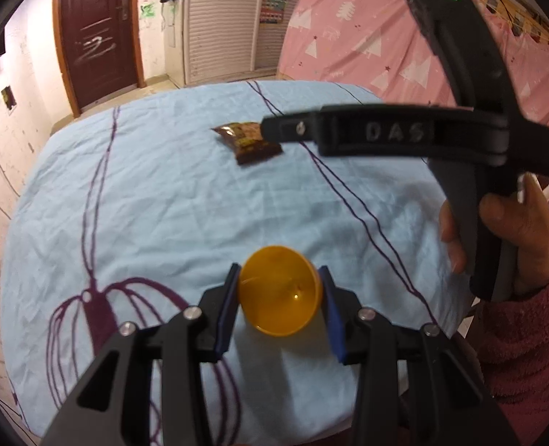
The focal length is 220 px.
Work out how far the orange cup near 279,293 is from the blue cloth near 159,207. about 11.0 cm
From the camera, how far is the orange cup near 279,293? about 10.5 cm
Next: the spot at pixel 270,125 or the blue cloth near 159,207, which is closer to the camera? the spot at pixel 270,125
Seen from the camera, which is farther off, the spot at pixel 229,43 or the spot at pixel 383,309? the spot at pixel 229,43
